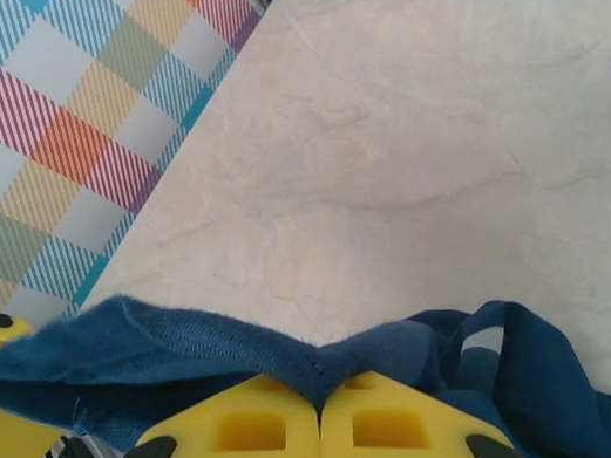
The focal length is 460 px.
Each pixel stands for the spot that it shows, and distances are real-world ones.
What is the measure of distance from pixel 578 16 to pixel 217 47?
580mm

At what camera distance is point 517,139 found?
0.425 metres

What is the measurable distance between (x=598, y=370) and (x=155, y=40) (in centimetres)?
72.9

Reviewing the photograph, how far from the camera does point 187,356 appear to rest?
0.103 metres

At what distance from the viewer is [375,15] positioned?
2.008 feet

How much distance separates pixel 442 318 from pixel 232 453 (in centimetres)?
32.9

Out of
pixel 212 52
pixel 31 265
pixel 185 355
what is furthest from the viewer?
pixel 212 52

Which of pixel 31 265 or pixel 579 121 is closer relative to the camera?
pixel 579 121

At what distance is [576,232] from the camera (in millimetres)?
365

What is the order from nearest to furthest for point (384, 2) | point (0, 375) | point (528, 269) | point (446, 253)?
point (0, 375) → point (528, 269) → point (446, 253) → point (384, 2)

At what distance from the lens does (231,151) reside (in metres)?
0.662

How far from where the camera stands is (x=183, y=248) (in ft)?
2.075

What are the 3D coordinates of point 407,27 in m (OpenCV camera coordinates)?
(0.129, -0.254, 0.568)

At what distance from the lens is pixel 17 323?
17.8cm

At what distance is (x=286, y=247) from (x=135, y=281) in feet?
0.865

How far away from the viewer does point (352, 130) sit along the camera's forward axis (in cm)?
54.7

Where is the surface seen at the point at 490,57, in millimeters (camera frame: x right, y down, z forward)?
(197, -182, 479)

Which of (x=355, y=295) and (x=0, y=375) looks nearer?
(x=0, y=375)

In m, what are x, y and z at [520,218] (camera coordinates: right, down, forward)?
(0.186, -0.009, 0.394)

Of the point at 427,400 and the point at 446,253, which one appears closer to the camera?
the point at 427,400

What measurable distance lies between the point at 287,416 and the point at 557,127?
0.426 meters

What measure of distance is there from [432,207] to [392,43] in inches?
9.76

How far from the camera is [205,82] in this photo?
0.818m
